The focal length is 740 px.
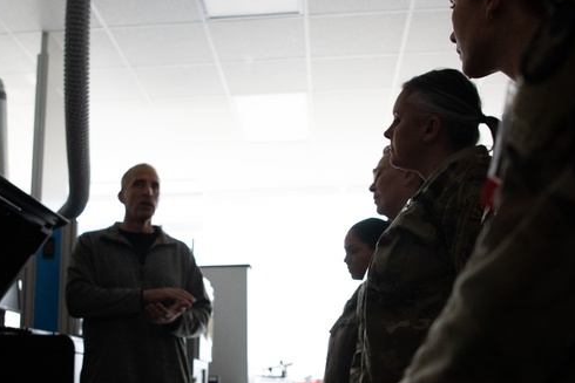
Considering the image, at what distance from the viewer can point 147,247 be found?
2584 mm

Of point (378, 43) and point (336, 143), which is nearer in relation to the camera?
point (378, 43)

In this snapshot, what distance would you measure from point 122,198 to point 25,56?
7.53 feet

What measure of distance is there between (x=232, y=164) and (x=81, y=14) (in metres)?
3.75

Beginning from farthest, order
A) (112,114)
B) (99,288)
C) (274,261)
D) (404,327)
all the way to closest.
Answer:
(274,261) → (112,114) → (99,288) → (404,327)

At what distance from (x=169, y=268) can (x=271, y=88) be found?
2.78 metres

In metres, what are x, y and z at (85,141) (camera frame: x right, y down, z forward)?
(-0.87, -0.22, 3.12)

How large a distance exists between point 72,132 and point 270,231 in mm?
4887

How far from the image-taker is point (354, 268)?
2.62 metres

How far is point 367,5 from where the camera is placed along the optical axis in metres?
4.10

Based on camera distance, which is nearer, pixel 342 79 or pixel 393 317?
pixel 393 317

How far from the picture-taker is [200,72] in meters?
4.84

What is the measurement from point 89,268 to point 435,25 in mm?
2728

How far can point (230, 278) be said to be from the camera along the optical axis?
5.05 metres

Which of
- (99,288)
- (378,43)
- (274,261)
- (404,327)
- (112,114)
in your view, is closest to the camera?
(404,327)

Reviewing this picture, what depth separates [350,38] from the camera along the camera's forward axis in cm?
446

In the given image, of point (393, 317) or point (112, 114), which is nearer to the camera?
point (393, 317)

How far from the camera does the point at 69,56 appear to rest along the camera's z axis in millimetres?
3043

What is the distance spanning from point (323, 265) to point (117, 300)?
542 centimetres

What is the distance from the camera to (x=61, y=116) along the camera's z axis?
4.25m

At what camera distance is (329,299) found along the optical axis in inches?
297

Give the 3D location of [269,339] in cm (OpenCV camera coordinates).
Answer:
(-18, 149, 734)

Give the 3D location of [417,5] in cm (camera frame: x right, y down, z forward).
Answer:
(69, -99, 416)
